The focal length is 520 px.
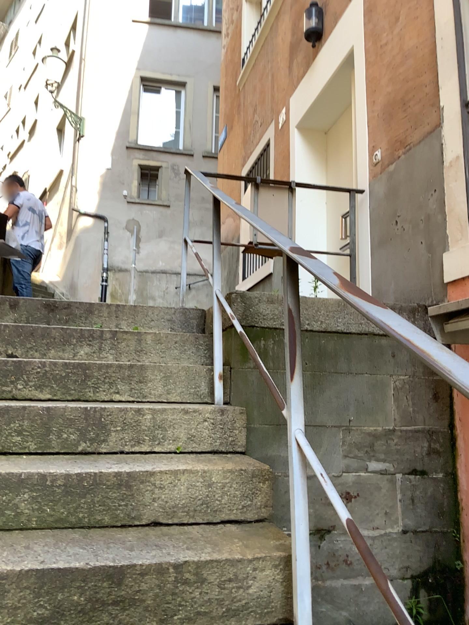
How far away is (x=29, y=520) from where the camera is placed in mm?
1454

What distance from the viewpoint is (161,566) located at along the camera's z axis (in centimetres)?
124

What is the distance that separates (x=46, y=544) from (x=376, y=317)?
3.41ft

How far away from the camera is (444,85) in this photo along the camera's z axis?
8.71 feet

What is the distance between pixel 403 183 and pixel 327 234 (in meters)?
1.87

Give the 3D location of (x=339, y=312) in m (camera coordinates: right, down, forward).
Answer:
(0.49, 0.01, 2.42)

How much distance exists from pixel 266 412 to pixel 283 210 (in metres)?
1.57

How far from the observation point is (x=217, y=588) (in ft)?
4.14

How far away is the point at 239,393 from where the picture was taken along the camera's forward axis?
229 cm

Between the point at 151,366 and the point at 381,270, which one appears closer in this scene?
the point at 151,366

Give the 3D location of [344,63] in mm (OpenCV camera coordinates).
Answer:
(853, -1937, 4062)

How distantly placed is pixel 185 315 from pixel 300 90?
9.37 ft

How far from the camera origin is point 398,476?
7.86ft

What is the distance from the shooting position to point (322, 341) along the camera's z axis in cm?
242

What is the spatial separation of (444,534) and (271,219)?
212 cm

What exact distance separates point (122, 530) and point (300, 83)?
4307 millimetres

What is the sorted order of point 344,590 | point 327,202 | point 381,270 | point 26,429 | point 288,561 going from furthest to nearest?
point 327,202 → point 381,270 → point 344,590 → point 26,429 → point 288,561

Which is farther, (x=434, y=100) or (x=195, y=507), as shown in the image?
(x=434, y=100)

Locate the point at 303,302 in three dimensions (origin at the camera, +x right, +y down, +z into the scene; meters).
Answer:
(0.32, -0.04, 2.43)

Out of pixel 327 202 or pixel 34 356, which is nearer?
pixel 34 356

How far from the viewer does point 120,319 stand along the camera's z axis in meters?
2.74

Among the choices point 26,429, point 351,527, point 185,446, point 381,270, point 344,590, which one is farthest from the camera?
point 381,270

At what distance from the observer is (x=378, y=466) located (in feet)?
7.83
